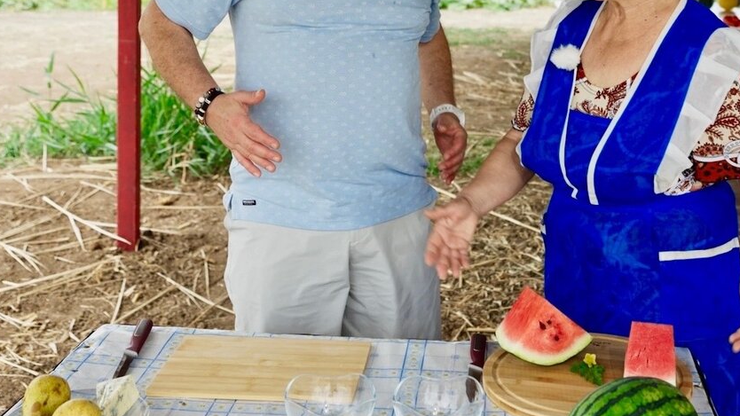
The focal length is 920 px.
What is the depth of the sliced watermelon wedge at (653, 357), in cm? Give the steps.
Endpoints: (632, 322), (676, 385)
True span ≈ 15.1 cm
Span in pixels = √((676 − 632)² + (385 − 322)²) = 77 px
Depth = focal length × true span ÷ span in pixels = 920 × 15.1 ÷ 77 = 180.4 cm
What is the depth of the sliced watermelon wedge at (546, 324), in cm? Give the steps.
Endpoints: (513, 303), (578, 353)
True span ≈ 17.0 cm
Span in pixels = √((578 − 513)² + (353 − 303)²) = 82 px
Depth = focal length × true span ÷ span in pixels = 920 × 17.0 ÷ 82 = 190.7 cm
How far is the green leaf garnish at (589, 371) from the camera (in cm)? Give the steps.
Endpoints: (571, 364), (604, 380)
True span ≈ 7.3 cm
Span in pixels = √((604 − 571)² + (380 − 364)²) = 37 px
Depth = focal length × true span ÷ span in pixels = 920 × 7.3 ÷ 37 = 181.5 cm
